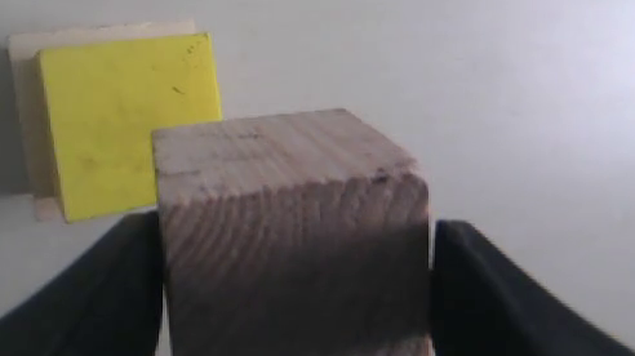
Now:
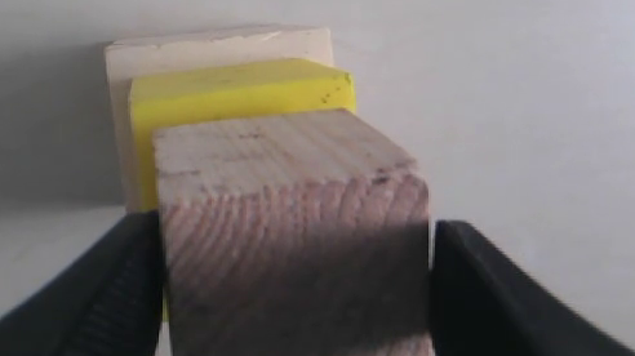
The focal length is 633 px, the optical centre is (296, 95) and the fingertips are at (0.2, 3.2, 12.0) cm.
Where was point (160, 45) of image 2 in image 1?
[54, 32]
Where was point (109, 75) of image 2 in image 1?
[13, 66]
